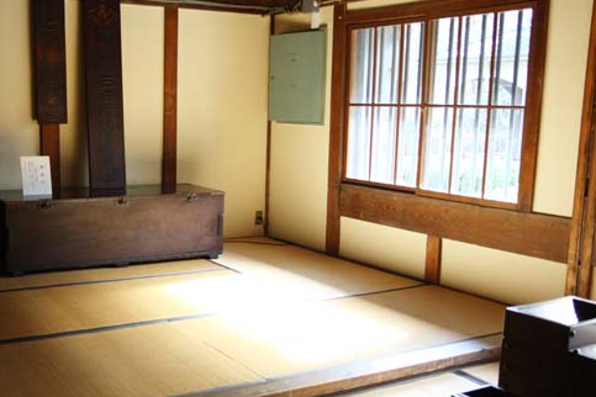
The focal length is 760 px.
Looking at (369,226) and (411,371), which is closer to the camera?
(411,371)

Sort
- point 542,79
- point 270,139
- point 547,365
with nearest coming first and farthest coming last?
point 547,365 → point 542,79 → point 270,139

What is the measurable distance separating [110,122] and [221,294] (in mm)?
1842

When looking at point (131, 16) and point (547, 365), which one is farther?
point (131, 16)

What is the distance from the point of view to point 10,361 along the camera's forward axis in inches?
134

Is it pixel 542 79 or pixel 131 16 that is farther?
pixel 131 16

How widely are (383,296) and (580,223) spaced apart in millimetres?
1238

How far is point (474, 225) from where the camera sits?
16.8 feet

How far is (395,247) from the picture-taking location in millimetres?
5757

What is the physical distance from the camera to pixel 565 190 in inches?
183

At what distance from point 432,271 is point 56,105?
305 centimetres

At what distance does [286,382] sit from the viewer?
132 inches

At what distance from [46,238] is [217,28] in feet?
8.16

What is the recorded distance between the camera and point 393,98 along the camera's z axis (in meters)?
5.74

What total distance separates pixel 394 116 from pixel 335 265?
3.93 feet

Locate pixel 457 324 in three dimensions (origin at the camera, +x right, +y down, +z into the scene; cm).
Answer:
(89, 73, 448)

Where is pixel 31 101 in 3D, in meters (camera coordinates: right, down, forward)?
(-2.05, -0.75, 5.66)

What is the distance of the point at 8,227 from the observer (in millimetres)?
5000

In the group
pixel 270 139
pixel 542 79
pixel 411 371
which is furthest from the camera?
pixel 270 139

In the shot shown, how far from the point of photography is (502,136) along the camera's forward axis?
16.5ft

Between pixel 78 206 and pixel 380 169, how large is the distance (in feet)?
7.47

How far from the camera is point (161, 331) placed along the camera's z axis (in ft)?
13.3

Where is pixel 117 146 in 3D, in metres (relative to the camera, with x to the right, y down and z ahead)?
(-1.43, -0.42, 5.92)
